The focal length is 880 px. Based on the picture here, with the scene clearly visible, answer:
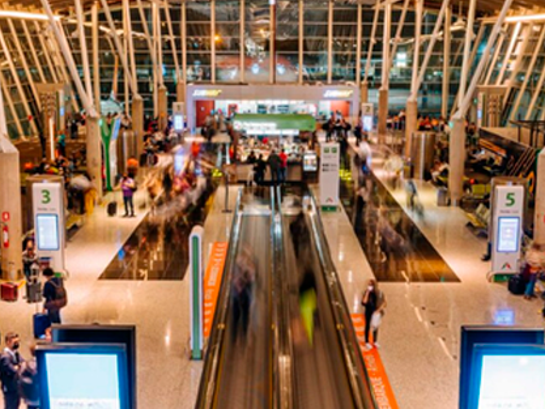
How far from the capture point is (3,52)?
5081cm

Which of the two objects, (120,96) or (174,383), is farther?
(120,96)

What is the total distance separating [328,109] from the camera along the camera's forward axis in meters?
58.7

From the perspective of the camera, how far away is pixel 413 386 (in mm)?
12799

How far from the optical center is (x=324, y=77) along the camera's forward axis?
62.1 meters

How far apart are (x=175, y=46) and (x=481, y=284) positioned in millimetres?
46582

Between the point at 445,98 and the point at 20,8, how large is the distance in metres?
27.7

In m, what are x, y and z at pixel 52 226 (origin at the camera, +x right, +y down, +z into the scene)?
(-4.69, 0.48, 18.95)

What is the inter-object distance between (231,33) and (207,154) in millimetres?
19713

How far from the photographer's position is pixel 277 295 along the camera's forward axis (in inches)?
689

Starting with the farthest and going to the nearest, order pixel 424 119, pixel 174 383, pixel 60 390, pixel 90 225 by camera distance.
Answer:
pixel 424 119 → pixel 90 225 → pixel 174 383 → pixel 60 390

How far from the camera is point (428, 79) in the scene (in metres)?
62.8

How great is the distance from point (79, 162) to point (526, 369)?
34.5m

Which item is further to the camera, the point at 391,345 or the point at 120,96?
the point at 120,96

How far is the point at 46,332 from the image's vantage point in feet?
47.3

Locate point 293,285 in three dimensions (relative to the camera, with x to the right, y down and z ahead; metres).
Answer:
(0.44, 1.70, 18.54)

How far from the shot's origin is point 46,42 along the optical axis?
6043cm

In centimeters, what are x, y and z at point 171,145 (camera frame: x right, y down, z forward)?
(-524, -306, 4623)

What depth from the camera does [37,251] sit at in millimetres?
19181

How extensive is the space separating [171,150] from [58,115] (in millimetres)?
6198

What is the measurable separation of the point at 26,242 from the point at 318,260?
6622 millimetres

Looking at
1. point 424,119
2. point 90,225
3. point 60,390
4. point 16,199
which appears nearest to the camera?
point 60,390

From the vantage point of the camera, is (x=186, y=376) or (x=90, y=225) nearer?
(x=186, y=376)
